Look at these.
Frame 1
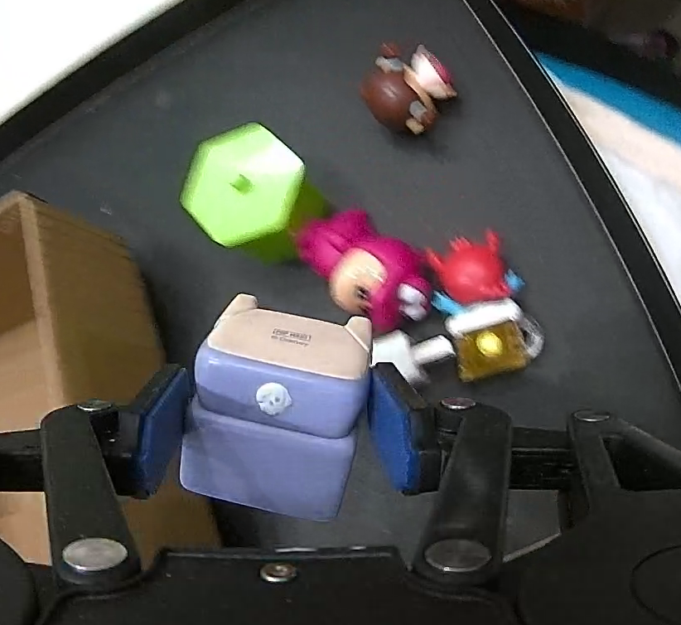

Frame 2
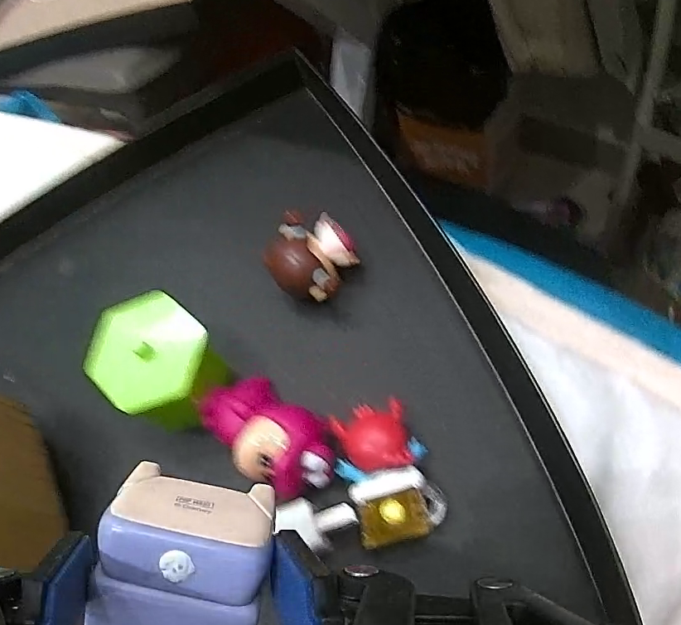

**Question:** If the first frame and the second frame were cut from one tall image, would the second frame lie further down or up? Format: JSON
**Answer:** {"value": "up"}

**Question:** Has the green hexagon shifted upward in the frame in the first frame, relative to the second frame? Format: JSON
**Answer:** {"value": "yes"}

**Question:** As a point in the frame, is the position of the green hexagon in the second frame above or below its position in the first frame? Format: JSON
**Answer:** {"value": "below"}

